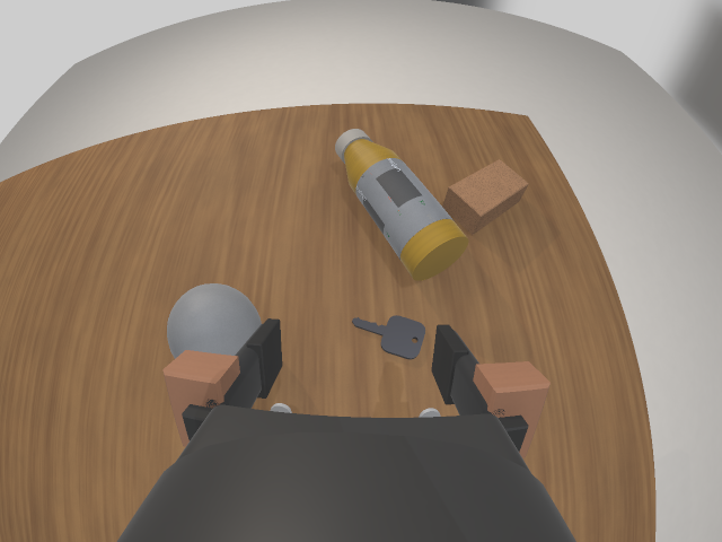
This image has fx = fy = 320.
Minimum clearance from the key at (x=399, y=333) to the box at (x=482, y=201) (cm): 8.6 cm
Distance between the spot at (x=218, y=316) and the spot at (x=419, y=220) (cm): 12.6 cm
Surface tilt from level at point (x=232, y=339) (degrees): 50 degrees
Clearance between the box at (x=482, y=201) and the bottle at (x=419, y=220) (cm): 2.0 cm
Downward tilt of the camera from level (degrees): 60 degrees
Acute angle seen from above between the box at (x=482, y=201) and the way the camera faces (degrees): 53 degrees
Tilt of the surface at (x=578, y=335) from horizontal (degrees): 0 degrees
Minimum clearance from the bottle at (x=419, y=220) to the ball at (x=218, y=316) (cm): 9.5 cm
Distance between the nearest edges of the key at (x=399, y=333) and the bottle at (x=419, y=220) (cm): 2.5 cm
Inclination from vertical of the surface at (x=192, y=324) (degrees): 80 degrees
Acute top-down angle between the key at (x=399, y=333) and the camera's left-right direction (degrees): 20 degrees
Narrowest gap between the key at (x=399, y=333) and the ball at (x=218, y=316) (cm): 5.6 cm
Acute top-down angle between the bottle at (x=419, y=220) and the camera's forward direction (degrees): 28 degrees
